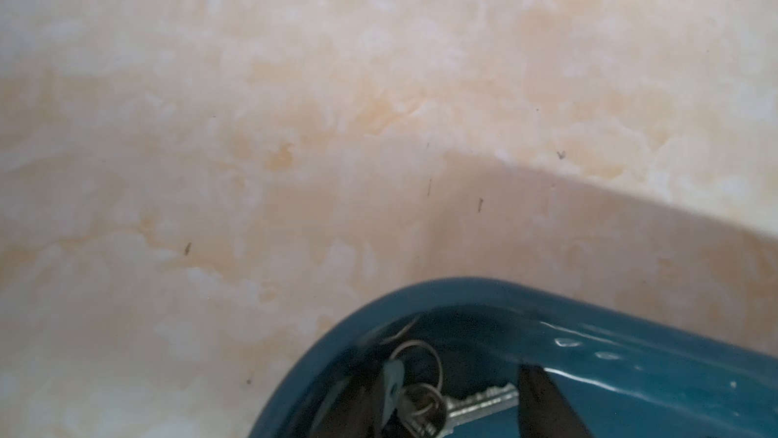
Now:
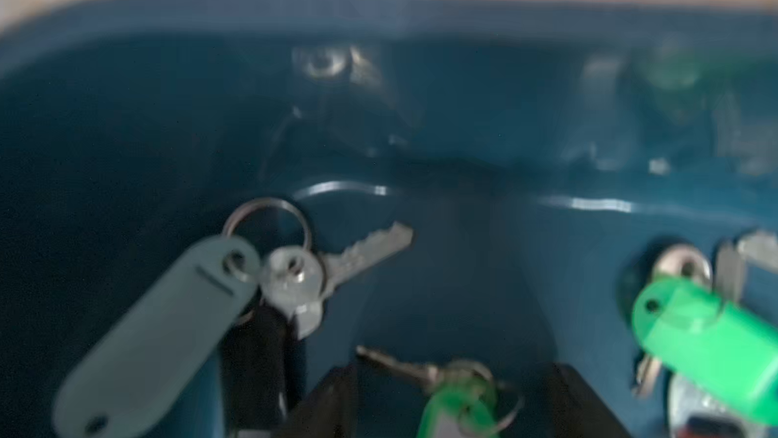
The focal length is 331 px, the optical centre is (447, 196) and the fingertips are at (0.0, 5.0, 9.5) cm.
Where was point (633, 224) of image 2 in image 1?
[686, 423]
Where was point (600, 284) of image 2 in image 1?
out of view
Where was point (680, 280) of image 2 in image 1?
out of view
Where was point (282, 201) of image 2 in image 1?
[429, 346]
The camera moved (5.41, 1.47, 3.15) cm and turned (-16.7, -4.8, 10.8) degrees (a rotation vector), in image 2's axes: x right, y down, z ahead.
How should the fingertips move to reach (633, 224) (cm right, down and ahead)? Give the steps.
Match in image 1: (686, 423)
Lens distortion: small
With the camera's turn undone = (686, 423) rotated by (16.7, 4.8, -10.8) degrees = (725, 267)
Shift in x = 725 - 633 = 92 px
Pixels from centre = 725 - 447 = 278 px
Depth = (focal length · move right - pixels from centre · move ahead) / shift = (331 · 5.41 - 278 · 3.15) / 92 = (1790.71 - 875.7) / 92 = 915.01 / 92 = 9.9 cm
Right of the camera = (x - centre x) · depth / focal length = (633 - 447) · 9.9 / 331 = 5.6 cm
Down from the camera = (y - centre y) · depth / focal length = (224 - 196) · 9.9 / 331 = 0.8 cm
Offset = (right, down, depth) - fingertips = (5.6, 0.8, 9.9) - (0.0, 5.0, 9.5) = (5.6, -4.2, 0.4) cm
Is that point where the fingertips would close? no
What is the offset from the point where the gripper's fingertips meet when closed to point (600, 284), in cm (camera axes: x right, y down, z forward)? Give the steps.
Match in image 1: out of view, so can't triangulate
Estimated depth ≈ 9.7 cm
Right of the camera ≈ 4.5 cm
Down from the camera ≈ 2.4 cm
Offset = (right, down, depth) - fingertips = (4.5, 2.4, 9.7) - (0.0, 5.0, 9.5) = (4.5, -2.6, 0.2) cm
Is that point where the fingertips would close? no
